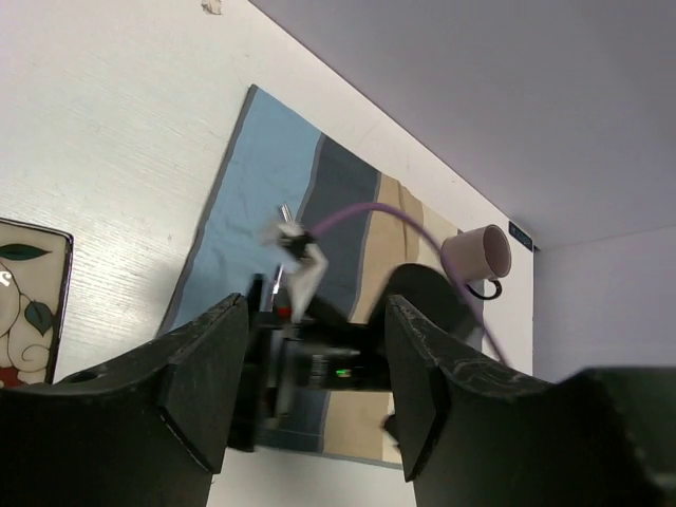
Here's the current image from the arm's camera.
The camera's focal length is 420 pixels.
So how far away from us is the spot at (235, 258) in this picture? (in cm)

47.0 centimeters

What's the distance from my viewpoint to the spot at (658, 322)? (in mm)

772 millimeters

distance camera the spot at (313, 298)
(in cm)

34.2 centimeters

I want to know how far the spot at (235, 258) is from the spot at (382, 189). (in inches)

10.8 inches

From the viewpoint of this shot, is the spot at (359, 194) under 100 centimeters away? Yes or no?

Yes

